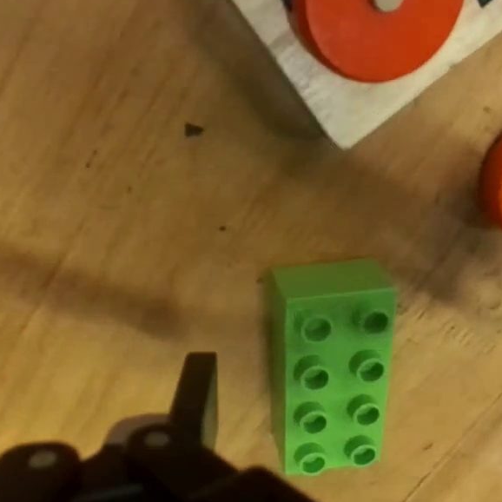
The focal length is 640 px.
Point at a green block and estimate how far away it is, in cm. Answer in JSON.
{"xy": [334, 371], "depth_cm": 17.8}
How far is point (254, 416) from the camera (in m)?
0.205
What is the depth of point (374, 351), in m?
0.177
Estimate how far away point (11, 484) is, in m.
0.101
